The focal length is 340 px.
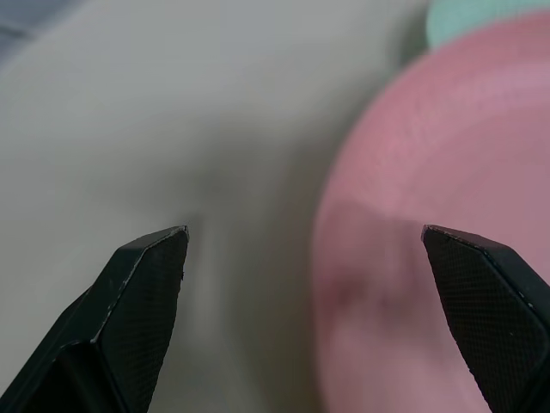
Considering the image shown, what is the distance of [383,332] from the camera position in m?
0.10

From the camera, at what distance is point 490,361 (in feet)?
0.23

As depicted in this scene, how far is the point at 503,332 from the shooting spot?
0.220 ft

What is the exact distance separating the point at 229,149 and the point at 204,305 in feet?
0.20

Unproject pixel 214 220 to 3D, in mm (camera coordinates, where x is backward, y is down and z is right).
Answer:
(-119, 4, -21)

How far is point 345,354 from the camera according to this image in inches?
3.69

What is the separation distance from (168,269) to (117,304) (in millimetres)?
25

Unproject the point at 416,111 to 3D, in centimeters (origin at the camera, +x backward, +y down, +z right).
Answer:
(-12.7, -3.7, 5.3)

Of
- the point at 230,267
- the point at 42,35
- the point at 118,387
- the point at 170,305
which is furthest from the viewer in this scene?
the point at 42,35

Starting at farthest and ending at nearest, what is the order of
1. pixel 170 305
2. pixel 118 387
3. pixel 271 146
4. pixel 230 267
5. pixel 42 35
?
pixel 42 35 > pixel 271 146 > pixel 230 267 > pixel 170 305 > pixel 118 387

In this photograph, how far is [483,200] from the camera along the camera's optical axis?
12.5cm

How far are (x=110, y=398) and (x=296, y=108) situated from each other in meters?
0.12

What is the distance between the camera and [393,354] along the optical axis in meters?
0.10

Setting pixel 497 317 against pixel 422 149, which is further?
pixel 422 149

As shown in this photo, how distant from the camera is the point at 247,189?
0.13 m

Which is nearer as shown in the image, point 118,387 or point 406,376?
point 118,387

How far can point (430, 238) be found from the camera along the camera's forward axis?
3.83 inches

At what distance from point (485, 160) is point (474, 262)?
0.238ft

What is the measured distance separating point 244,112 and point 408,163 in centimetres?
7.1

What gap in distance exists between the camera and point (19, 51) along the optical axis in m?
0.16

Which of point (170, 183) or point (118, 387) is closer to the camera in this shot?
point (118, 387)

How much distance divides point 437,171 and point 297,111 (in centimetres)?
6.3

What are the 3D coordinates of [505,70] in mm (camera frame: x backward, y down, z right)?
(-131, -54, 90)
